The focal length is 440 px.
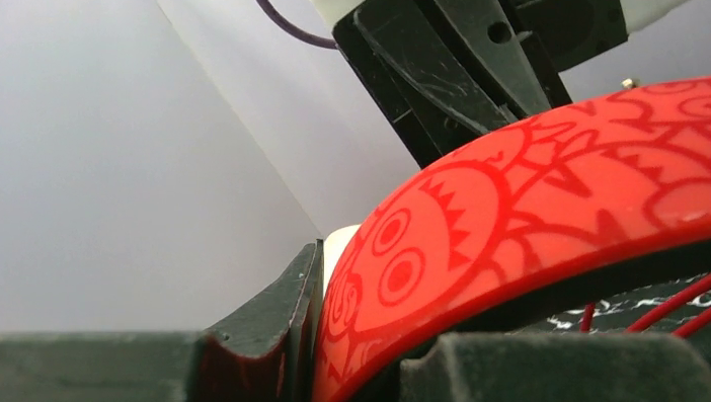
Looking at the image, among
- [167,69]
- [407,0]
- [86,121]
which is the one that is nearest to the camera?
[407,0]

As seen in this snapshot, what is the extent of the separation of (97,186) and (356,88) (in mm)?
462

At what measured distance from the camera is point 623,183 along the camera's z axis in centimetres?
5.3

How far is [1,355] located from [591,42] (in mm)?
287

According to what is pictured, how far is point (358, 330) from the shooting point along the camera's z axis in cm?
6.8

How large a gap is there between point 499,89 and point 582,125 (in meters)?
0.103

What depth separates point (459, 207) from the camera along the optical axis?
0.066 m

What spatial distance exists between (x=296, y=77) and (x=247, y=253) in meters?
0.354

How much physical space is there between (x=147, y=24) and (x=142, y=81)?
129mm

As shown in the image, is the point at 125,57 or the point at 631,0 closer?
the point at 631,0

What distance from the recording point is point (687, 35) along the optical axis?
55.0cm

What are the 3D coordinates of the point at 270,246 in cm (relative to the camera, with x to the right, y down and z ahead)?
(-17.7, 9.5, 91.0)

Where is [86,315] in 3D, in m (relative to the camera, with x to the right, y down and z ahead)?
(-0.397, 0.169, 0.628)

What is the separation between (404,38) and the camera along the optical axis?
0.171 m

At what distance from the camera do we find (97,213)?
2.236 ft

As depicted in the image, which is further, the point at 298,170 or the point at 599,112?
the point at 298,170

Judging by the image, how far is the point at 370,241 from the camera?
3.11 inches

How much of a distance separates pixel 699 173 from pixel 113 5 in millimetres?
970

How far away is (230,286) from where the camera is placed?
2.668ft

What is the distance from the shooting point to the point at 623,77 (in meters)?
0.600

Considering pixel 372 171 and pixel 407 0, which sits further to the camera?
pixel 372 171

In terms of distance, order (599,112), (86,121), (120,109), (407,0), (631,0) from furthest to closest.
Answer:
(120,109), (86,121), (631,0), (407,0), (599,112)

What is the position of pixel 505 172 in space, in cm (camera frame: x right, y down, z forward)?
(2.2, -0.4, 6.5)
